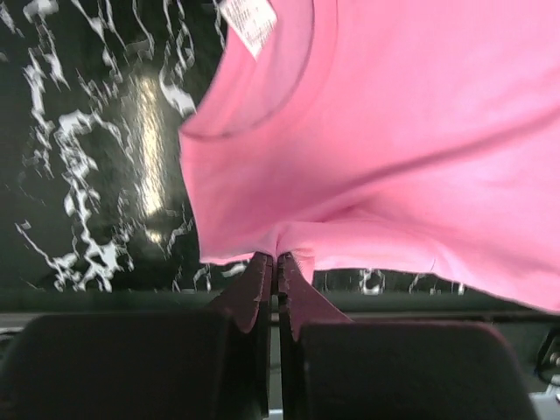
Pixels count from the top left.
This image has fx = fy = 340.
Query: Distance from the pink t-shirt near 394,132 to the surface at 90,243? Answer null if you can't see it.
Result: 0.279 m
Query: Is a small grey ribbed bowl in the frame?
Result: no
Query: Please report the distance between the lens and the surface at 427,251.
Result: 0.314 m
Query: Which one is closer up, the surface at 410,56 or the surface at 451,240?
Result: the surface at 410,56
